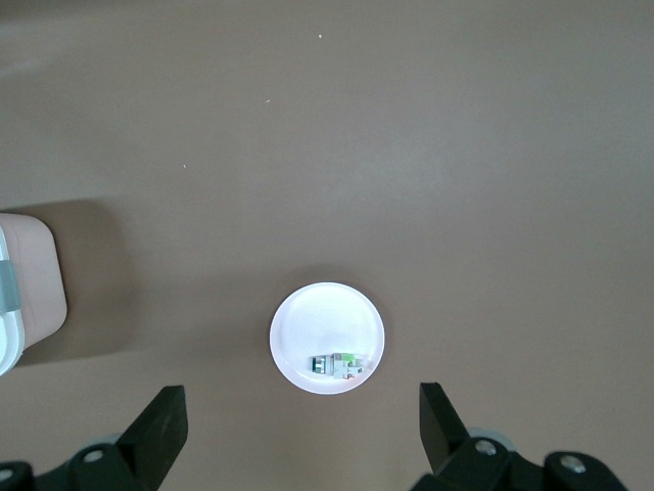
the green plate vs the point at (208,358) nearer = not in view
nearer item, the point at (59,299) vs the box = box
